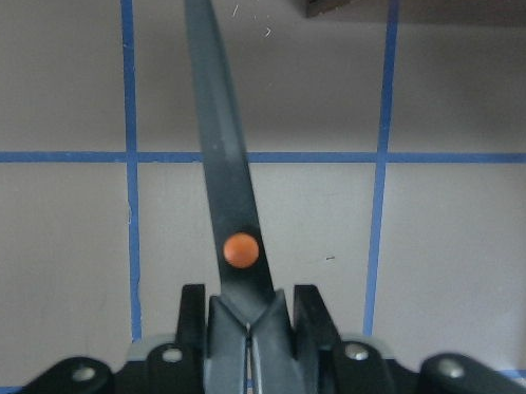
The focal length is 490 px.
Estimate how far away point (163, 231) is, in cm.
46.8
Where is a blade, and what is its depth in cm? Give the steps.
Location: (246, 287)
Edges: (201, 144), (242, 136)
Span in pixels = sqrt((242 - 201)**2 + (144 - 136)**2) = 42 px
Real span ~ 1.3 cm
Distance = focal length * real span / span in pixels = 490 * 1.3 / 42 = 15.2 cm
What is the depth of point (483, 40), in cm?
45.4
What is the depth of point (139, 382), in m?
0.110
